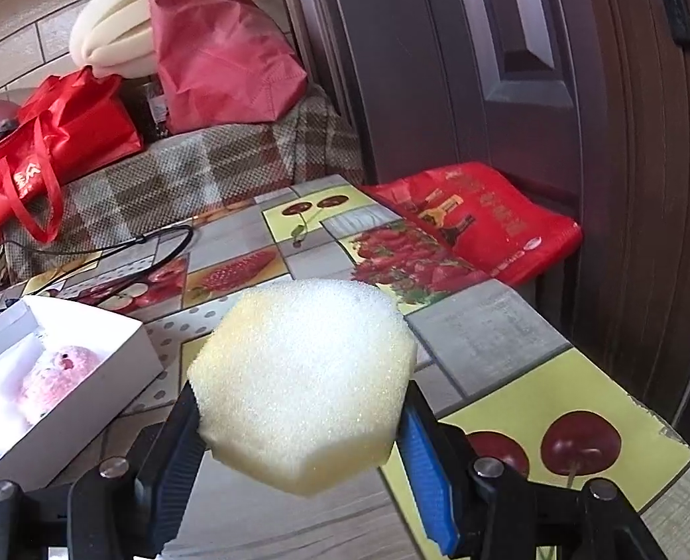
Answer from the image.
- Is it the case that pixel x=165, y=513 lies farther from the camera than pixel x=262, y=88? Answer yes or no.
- no
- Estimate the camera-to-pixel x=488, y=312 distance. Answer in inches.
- 10 inches
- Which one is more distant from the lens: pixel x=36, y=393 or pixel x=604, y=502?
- pixel x=36, y=393
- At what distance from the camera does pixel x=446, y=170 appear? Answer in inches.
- 27 inches
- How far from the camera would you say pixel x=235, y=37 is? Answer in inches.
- 23 inches
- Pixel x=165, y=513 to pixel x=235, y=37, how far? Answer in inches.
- 27 inches
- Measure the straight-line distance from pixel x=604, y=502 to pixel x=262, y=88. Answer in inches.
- 26 inches
